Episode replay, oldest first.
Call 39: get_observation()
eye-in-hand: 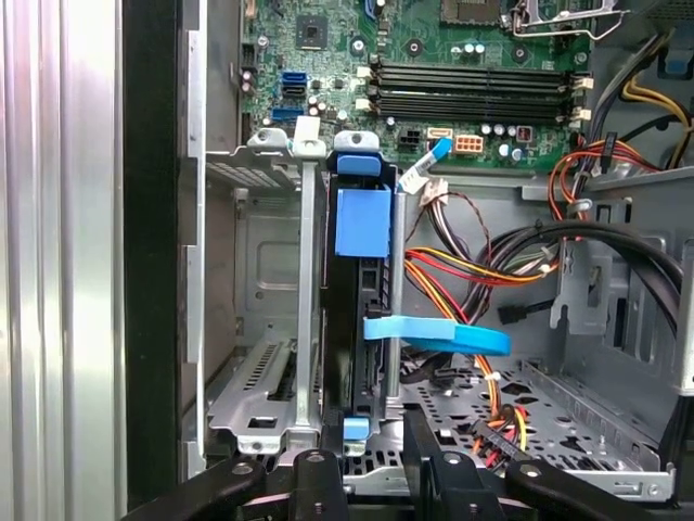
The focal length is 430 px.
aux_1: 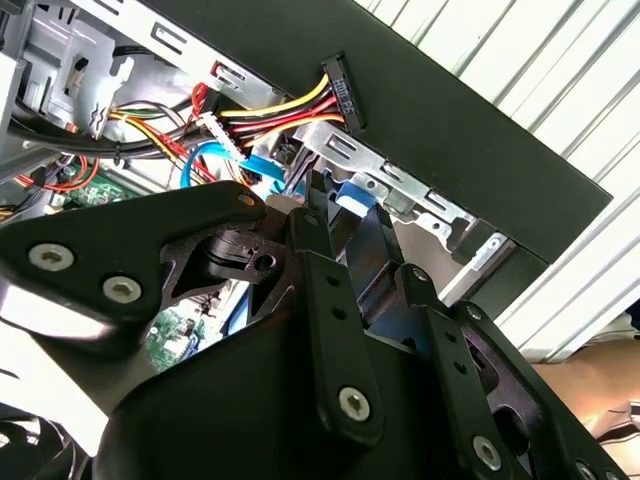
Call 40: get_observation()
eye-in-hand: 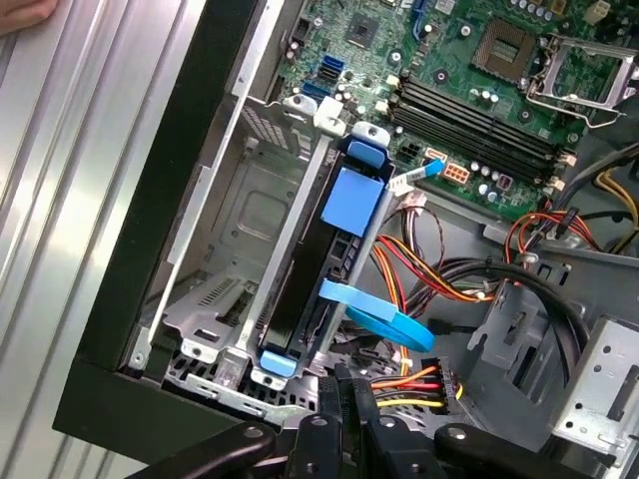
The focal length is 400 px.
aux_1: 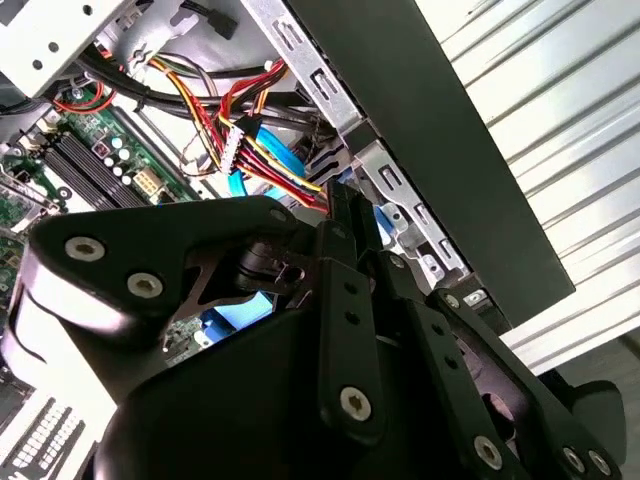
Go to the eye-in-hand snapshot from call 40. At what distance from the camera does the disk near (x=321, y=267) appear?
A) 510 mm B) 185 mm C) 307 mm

B)

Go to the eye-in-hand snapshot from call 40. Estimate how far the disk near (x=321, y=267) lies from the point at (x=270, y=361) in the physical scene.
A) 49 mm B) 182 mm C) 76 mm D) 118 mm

A)

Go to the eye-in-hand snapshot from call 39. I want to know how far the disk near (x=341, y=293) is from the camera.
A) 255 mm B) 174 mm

B)

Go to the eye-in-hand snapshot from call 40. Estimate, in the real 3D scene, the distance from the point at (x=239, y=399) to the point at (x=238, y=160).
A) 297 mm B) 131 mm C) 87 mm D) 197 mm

D)

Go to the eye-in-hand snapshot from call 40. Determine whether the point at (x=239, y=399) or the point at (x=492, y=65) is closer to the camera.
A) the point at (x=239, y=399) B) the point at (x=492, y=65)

A)

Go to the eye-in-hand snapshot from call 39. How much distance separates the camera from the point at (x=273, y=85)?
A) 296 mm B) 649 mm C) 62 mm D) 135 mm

A)

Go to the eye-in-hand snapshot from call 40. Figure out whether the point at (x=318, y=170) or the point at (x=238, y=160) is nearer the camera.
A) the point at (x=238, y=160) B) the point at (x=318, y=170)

B)

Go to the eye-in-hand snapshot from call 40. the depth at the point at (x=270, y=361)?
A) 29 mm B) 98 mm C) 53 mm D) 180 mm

D)

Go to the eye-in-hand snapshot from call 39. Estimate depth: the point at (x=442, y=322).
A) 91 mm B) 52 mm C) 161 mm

C)

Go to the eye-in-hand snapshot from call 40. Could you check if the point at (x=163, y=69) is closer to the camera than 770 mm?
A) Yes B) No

A)

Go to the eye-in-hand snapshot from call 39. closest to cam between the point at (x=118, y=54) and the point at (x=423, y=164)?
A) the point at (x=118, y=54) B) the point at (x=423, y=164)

B)

